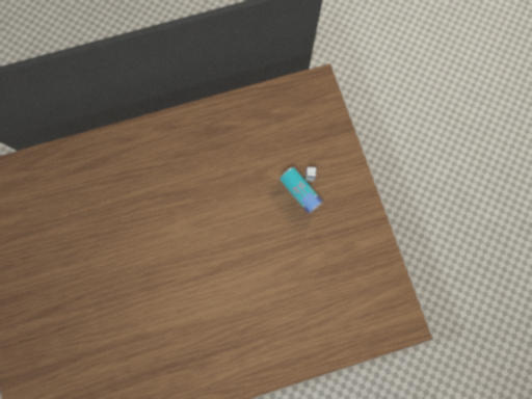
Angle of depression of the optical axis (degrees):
78°
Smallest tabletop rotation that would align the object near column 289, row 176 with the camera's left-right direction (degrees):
51°
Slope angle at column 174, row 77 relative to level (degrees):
90°
